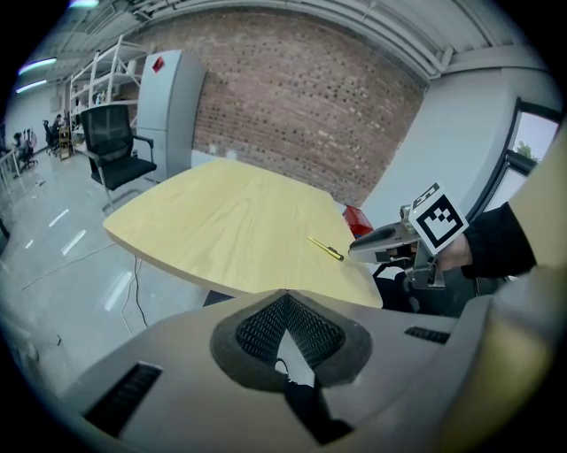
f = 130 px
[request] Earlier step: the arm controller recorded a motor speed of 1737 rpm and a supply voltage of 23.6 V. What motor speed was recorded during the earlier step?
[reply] The recorded motor speed was 1737 rpm.
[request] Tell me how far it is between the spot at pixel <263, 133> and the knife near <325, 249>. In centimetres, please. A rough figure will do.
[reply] 163 cm.
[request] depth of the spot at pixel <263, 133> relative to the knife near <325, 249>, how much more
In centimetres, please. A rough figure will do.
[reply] 110 cm.
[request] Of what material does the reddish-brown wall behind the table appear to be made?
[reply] The wall appears to be made of brick.
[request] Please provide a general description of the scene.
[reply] The wide-angle view shows an indoor workspace with a light wooden table that holds a yellow and black cutting tool. A black office chair and a tall pale cabinet stand near a brick wall, with shelving further back. On the right, a hand in a dark sleeve holds a device bearing a black and white square marker.
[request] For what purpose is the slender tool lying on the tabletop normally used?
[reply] Cutting materials.
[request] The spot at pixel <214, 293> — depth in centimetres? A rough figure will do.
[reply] 72 cm.
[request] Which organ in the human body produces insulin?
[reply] Insulin is produced by the pancreas.
